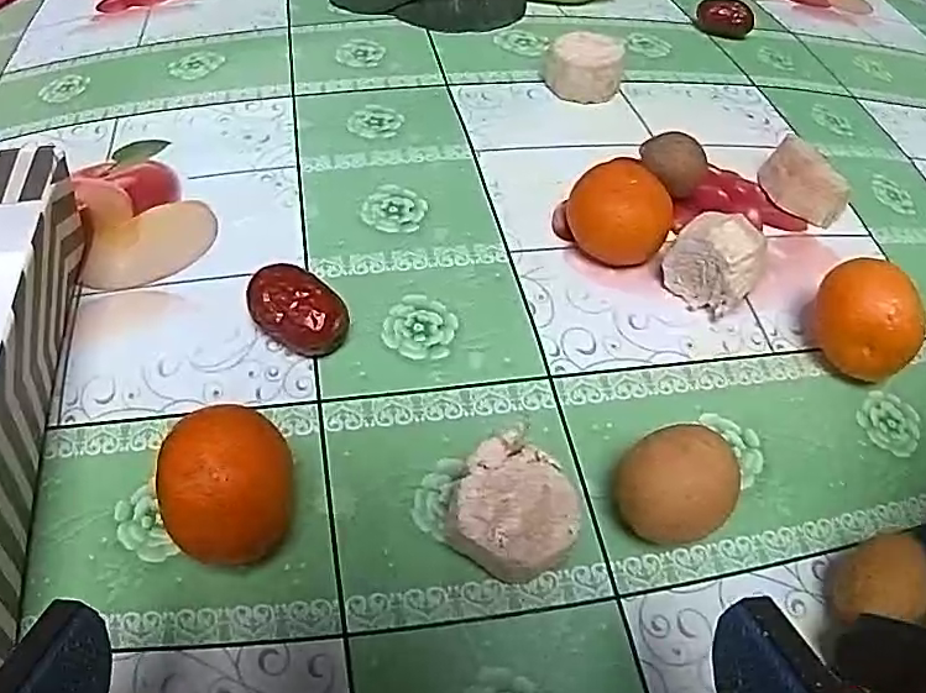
Question: When pixel columns are numbered from the left, which object has the smaller column index, the red date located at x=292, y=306 or the round brown fruit located at x=676, y=484?
Answer: The red date.

Question: After a horizontal flip of this frame, like a selfie preview, where would the round brown fruit located at x=676, y=484 appear: right or left?
Answer: Left.

